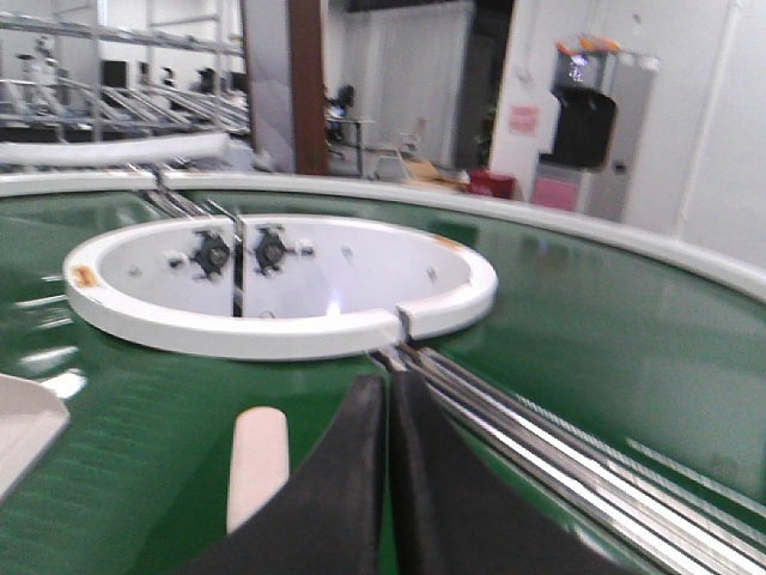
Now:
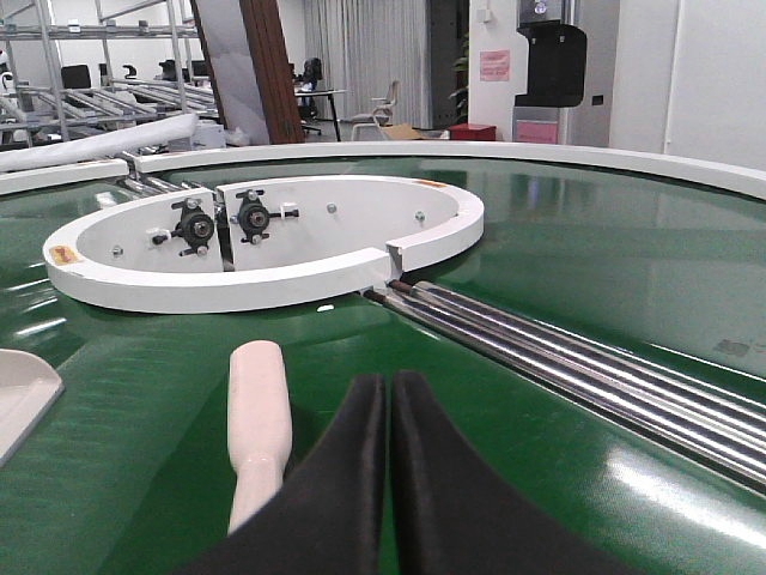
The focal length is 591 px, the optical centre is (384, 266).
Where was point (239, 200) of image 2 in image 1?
[260, 235]
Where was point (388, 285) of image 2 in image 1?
[393, 347]
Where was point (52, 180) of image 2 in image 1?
[80, 186]
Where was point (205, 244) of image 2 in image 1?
[218, 271]
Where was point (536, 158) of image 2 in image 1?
[553, 226]
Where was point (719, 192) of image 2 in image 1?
[729, 290]
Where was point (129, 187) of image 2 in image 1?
[153, 202]
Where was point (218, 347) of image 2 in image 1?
[222, 397]
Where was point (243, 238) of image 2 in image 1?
[256, 268]
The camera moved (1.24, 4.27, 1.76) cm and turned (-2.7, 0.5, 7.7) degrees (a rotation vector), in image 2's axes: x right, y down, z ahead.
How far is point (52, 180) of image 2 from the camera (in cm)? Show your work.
Same point in image 1: (80, 186)
Lens distortion: small
With the camera's turn undone = (80, 186) rotated by (2.7, -0.5, -7.7) degrees = (62, 199)
Disparity in y = 199 − 180 = 19 px
Pixels from centre = 199 − 266 = -67 px
Depth = (focal length × move down − pixels from centre × move ahead) / disparity = (591 × 4.27 − (-67) × 1.76) / 19 = (2523.57 − (-117.92)) / 19 = 2641.49 / 19 = 139.0 cm
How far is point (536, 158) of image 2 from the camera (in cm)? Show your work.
Same point in image 1: (553, 226)
Lens distortion: small
With the camera's turn undone = (553, 226) rotated by (2.7, -0.5, -7.7) degrees = (540, 176)
Disparity in y = 176 − 158 = 18 px
Pixels from centre = 176 − 266 = -90 px
Depth = (focal length × move down − pixels from centre × move ahead) / disparity = (591 × 4.27 − (-90) × 1.76) / 18 = (2523.57 − (-158.4)) / 18 = 2681.97 / 18 = 149.0 cm
